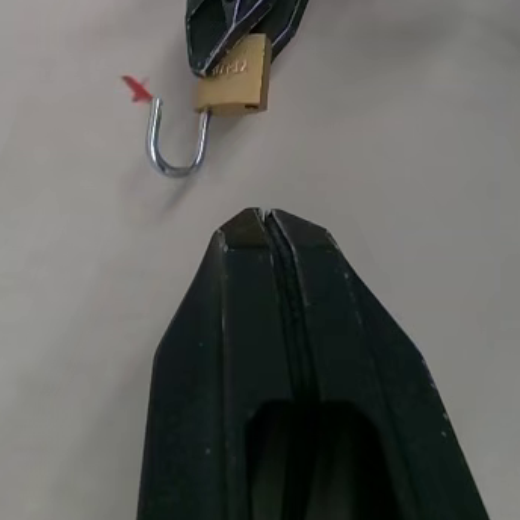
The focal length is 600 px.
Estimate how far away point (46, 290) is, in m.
0.165
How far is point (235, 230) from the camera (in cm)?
8.3
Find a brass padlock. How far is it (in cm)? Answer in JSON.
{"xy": [235, 85], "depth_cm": 17.1}
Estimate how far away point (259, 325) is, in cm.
6.7
